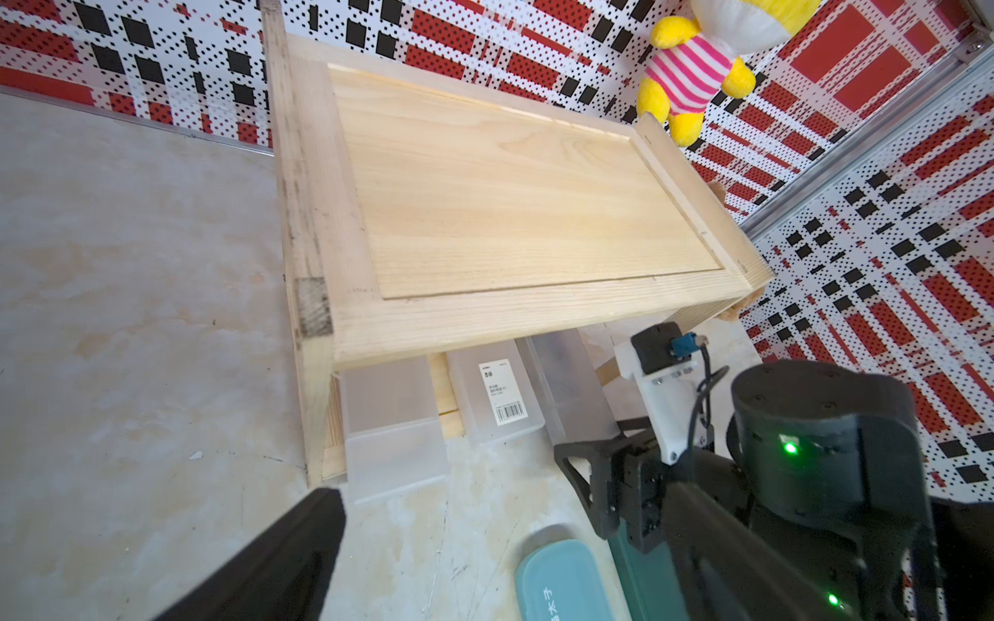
how much further forward from fingertips to the white barcode label at (498,376)
Give it in cm.
=> 20.5
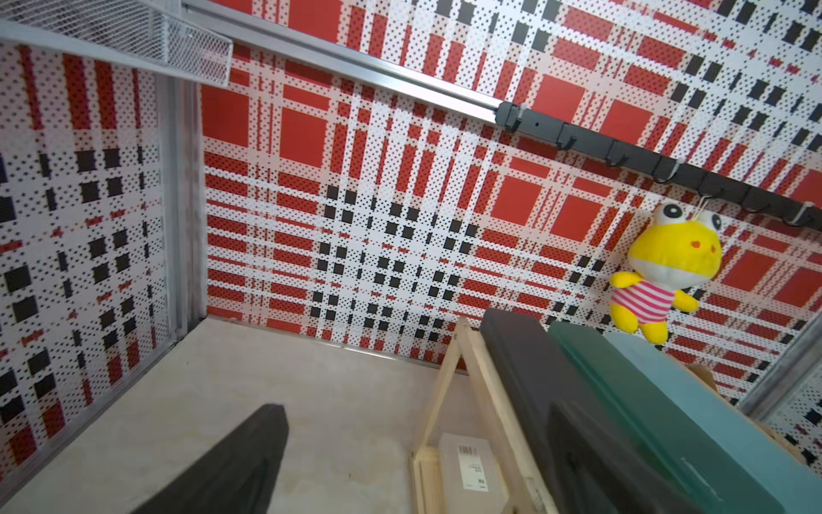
how much further forward from fingertips to the white barcode label at (472,472)
Give it in cm.
=> 14.8
